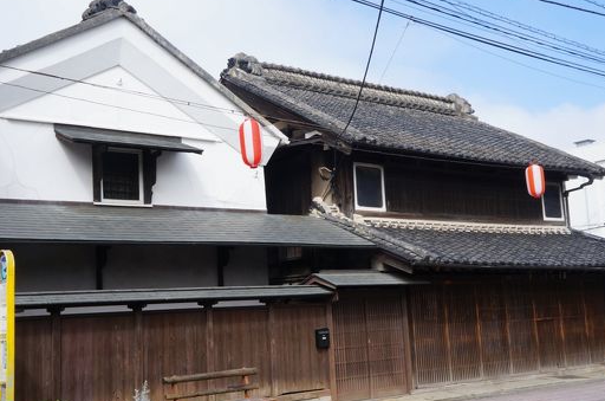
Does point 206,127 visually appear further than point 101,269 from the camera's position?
Yes

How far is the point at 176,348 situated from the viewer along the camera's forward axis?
37.1 ft

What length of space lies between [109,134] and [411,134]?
8.90 m

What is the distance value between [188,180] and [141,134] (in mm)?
1467

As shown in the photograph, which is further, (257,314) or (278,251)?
(278,251)

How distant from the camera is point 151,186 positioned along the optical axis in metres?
14.2

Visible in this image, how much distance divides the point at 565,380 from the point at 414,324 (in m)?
4.79

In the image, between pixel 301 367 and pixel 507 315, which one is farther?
pixel 507 315

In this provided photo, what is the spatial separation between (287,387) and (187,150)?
5.35 meters

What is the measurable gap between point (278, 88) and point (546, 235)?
936 cm

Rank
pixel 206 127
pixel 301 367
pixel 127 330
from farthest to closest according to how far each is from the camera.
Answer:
1. pixel 206 127
2. pixel 301 367
3. pixel 127 330

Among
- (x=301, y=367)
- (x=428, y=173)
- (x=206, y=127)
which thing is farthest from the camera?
(x=428, y=173)

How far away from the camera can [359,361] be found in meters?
14.0

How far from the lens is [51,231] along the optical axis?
37.1 feet

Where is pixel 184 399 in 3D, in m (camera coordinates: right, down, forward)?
(-2.04, 3.44, 11.28)

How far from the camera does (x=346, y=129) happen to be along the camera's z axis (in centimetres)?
1602

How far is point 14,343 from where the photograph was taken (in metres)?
9.20

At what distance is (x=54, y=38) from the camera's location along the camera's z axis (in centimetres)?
1355

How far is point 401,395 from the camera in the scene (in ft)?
47.7

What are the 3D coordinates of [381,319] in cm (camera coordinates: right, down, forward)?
(173, 262, 1445)

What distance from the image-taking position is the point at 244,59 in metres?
20.6

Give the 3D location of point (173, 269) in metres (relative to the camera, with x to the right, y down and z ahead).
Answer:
(-2.71, 1.43, 13.69)

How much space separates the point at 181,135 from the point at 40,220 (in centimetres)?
413
